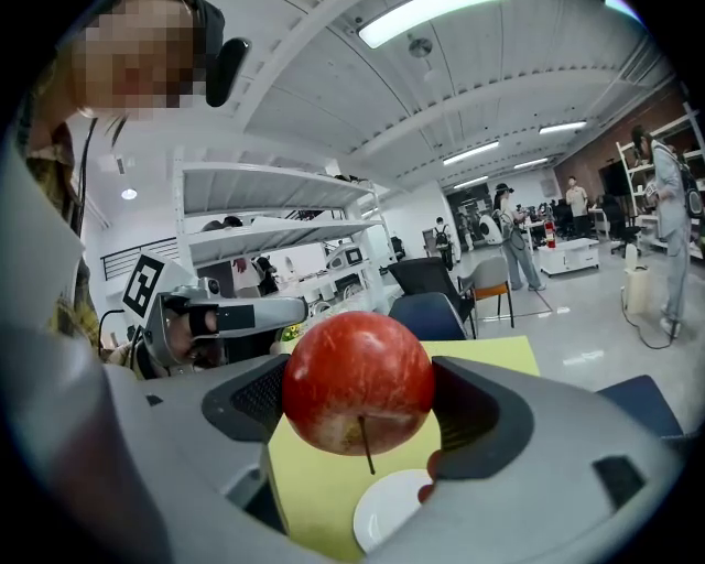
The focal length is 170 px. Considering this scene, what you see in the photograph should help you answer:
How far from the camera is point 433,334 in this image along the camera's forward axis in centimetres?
72.6

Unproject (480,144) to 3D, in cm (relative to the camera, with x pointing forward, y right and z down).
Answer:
(275.5, 291.6, -314.6)

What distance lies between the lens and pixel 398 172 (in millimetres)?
3869

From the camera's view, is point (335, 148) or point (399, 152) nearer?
point (335, 148)

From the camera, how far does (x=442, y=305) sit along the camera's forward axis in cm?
75.6

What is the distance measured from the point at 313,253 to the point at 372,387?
4.69 metres

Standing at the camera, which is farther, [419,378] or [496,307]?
[496,307]

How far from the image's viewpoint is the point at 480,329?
1.54 metres

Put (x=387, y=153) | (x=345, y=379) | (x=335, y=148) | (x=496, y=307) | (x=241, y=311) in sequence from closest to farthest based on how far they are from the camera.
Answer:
1. (x=345, y=379)
2. (x=241, y=311)
3. (x=496, y=307)
4. (x=335, y=148)
5. (x=387, y=153)

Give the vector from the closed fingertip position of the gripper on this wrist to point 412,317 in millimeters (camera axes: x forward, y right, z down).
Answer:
(716, 290, 156)

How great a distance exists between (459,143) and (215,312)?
462.8 centimetres

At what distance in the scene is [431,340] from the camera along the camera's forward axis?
72.1cm

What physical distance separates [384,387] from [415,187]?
618.4 centimetres

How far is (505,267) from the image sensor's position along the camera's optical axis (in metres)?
1.17

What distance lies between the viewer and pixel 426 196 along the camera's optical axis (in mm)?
4951

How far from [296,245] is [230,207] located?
0.75 meters

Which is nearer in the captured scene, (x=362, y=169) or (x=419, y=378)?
(x=419, y=378)

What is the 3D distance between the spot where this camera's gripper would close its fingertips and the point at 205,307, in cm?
12.6

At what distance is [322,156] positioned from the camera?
2.11 meters

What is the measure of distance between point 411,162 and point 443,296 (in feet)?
13.16

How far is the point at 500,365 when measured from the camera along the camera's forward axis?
31.0cm

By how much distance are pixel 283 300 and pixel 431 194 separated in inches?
235.77

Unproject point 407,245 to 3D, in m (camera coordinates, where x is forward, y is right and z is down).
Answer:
(5.754, 1.762, -1.158)

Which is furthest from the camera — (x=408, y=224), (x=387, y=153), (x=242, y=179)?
(x=408, y=224)

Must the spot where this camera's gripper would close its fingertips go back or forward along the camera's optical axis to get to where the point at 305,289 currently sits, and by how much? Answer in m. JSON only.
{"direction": "forward", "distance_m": 0.967}

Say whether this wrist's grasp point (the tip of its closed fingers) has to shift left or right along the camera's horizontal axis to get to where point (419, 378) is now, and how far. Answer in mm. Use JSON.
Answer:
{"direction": "right", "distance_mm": 33}

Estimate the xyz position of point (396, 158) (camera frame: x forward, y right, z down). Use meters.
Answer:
(3.123, 0.833, -2.604)
